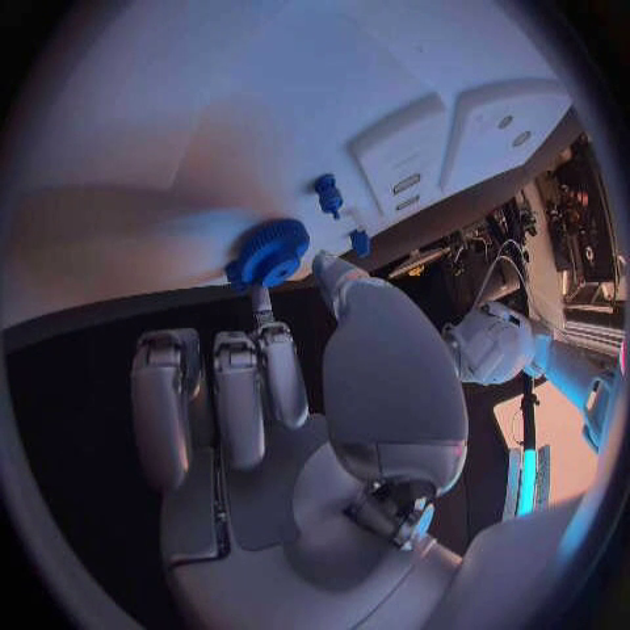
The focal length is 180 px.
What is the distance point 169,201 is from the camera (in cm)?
6.0

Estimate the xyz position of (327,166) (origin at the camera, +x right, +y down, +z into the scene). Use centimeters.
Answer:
(1.0, -6.6, 8.5)

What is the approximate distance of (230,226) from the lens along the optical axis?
10.0cm

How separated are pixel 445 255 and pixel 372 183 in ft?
5.070

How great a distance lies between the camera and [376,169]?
0.292ft

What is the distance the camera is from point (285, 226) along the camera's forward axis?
0.389ft

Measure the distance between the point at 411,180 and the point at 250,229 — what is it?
0.407ft

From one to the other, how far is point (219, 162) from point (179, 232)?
0.150ft

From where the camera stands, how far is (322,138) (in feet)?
0.217

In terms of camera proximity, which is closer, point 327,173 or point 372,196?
point 327,173

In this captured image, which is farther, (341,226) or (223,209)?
(341,226)

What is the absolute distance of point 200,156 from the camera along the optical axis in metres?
0.050

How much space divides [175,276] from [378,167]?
0.158 metres

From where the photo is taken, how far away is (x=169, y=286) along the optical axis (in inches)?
4.91

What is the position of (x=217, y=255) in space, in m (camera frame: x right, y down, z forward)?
(-0.071, -0.036, 0.122)

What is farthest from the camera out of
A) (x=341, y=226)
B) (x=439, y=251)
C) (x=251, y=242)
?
(x=439, y=251)

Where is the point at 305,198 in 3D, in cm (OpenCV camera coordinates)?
(-0.3, -6.1, 10.6)

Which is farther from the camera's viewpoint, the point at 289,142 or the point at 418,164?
the point at 418,164

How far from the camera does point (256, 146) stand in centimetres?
5.8

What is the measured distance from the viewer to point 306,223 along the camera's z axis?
13.7 centimetres

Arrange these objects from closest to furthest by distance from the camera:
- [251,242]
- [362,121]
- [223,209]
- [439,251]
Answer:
[362,121]
[223,209]
[251,242]
[439,251]

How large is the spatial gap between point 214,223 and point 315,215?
7.6cm

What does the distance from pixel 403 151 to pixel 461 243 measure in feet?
4.273
